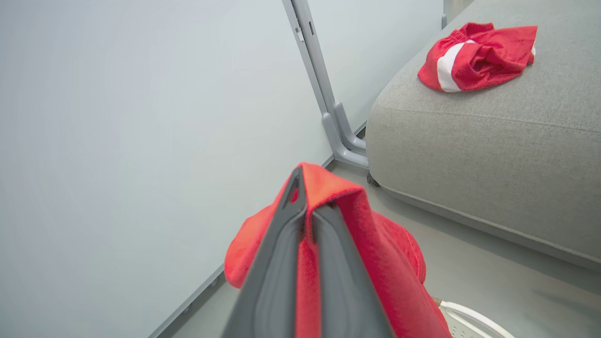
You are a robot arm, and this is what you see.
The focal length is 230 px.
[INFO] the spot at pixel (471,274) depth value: 512 mm.
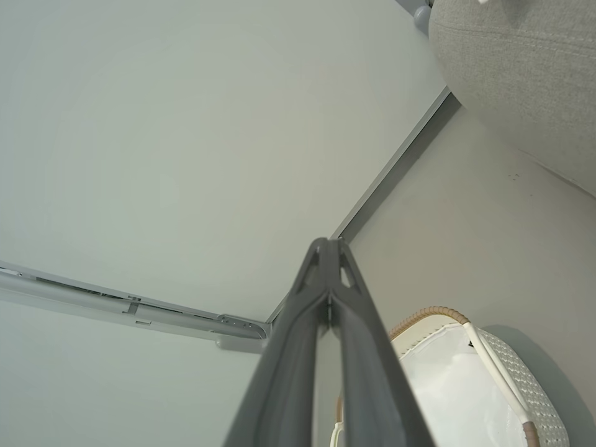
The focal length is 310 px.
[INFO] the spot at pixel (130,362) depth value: 763 mm.
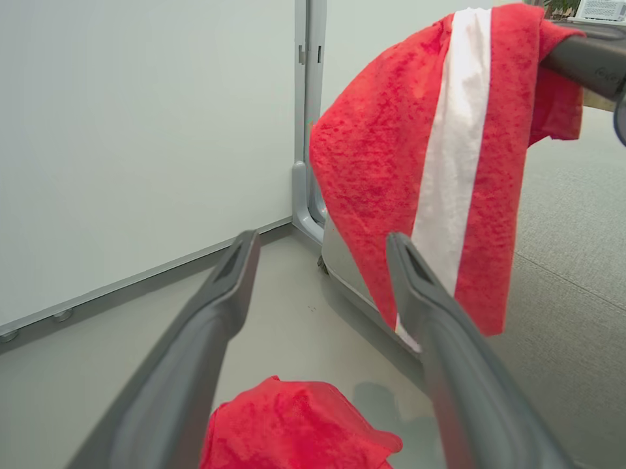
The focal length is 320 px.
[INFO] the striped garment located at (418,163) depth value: 212 mm.
